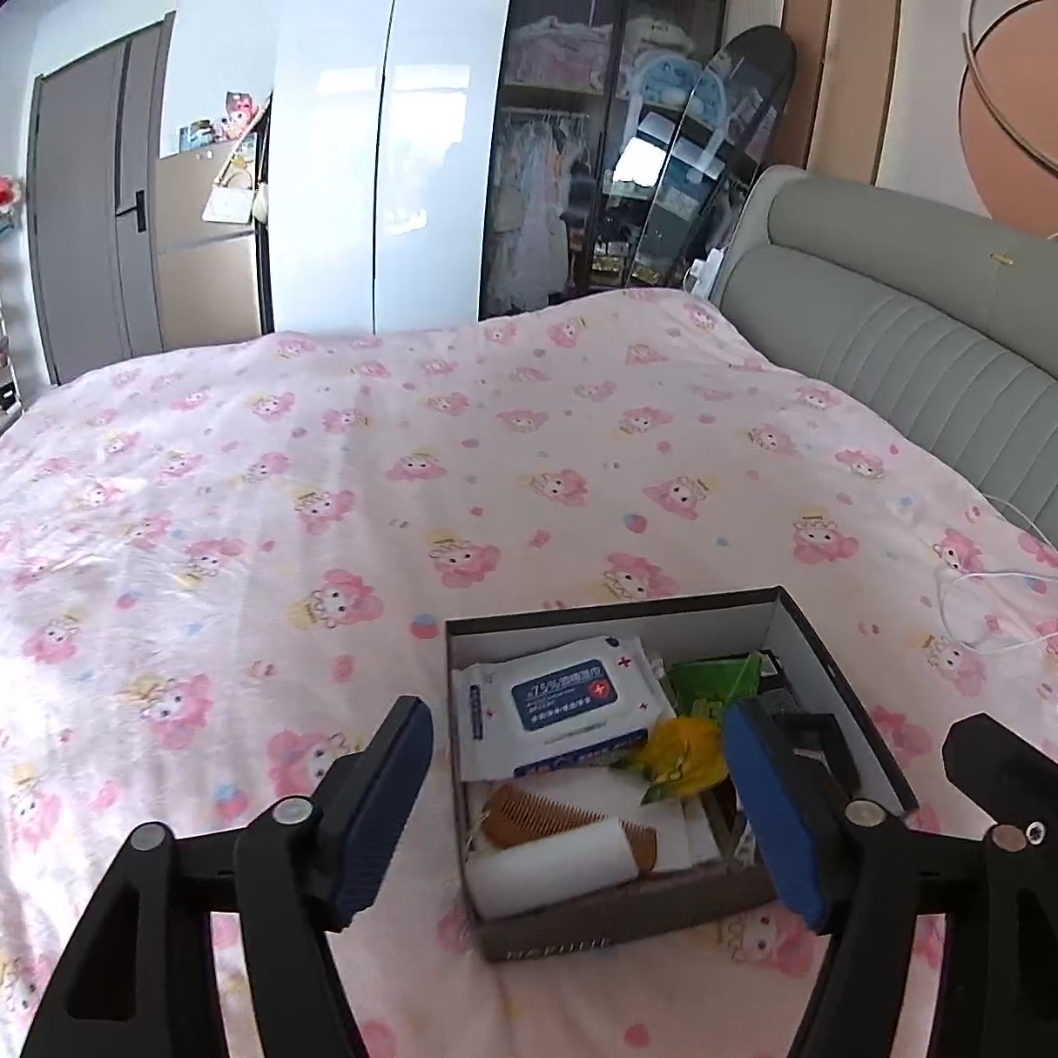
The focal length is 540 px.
With +z pointing forward from the camera, does the cartoon girl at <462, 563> have the greater z coordinate compared with the wipes pack?
=> Yes.
If the camera pans right, does the black-rimmed cardboard box at <704, 626> leave the frame earlier or later than whatever is at the centre right now?
=> Later.
If the two objects were actually the same size, which would look bigger in the image, the cartoon girl or the wipes pack?
=> The wipes pack.
